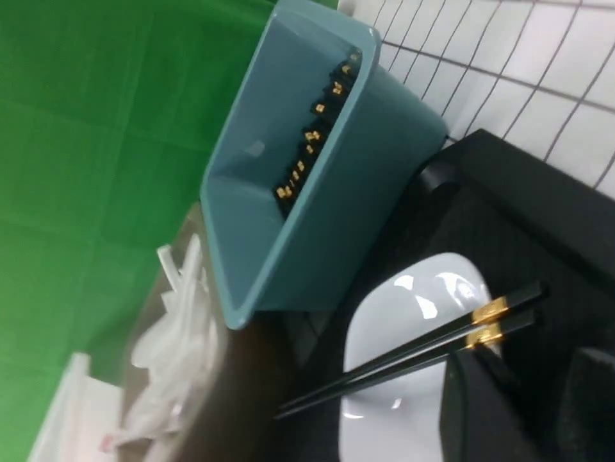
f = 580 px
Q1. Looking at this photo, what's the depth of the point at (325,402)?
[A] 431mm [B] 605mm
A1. [A]

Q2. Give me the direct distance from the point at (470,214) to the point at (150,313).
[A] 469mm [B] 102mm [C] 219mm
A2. [A]

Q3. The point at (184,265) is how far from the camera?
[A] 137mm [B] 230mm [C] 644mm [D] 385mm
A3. [C]

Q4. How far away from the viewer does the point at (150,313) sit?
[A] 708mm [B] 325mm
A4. [A]

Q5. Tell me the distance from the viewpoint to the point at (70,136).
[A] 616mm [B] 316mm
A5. [A]

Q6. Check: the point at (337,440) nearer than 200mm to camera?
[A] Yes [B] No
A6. [B]

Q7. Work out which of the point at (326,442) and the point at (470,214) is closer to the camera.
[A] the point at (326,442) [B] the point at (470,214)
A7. [B]

